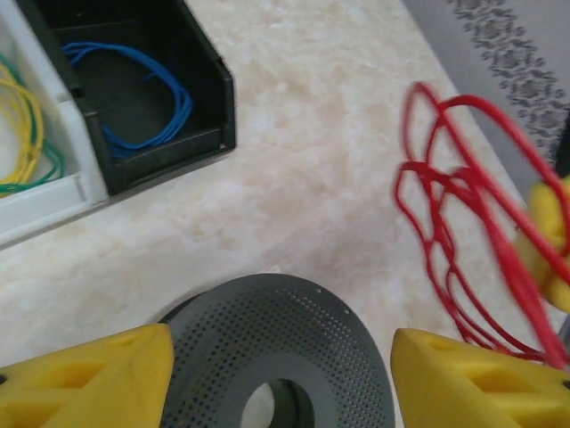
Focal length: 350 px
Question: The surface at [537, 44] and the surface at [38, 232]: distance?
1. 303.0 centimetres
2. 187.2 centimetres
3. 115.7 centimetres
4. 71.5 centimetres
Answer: 4

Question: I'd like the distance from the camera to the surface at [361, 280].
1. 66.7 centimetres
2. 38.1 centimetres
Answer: 2

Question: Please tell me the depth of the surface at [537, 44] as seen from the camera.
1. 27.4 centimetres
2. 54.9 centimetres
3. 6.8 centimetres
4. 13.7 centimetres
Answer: 2

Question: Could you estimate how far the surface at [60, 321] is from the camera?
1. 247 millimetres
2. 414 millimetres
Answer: 1

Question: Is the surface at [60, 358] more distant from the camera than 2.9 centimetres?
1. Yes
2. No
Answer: 1

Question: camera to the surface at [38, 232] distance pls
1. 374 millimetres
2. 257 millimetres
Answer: 2

